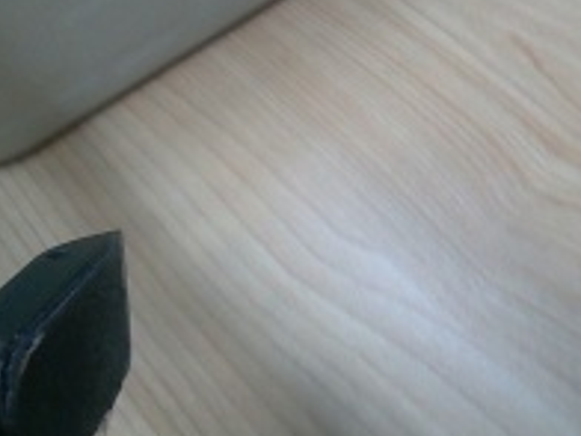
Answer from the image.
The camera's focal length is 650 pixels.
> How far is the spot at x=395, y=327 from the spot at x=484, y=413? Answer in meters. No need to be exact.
About 0.03 meters.
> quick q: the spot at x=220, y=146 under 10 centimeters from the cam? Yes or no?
No.
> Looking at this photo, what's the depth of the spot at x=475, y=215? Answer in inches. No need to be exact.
It's roughly 7 inches from the lens.
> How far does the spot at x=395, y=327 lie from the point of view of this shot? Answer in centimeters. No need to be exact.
Depth: 17 centimeters.
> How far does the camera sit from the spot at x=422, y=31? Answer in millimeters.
About 234 millimeters.
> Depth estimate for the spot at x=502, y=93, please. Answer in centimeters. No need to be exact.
The depth is 21 centimeters.
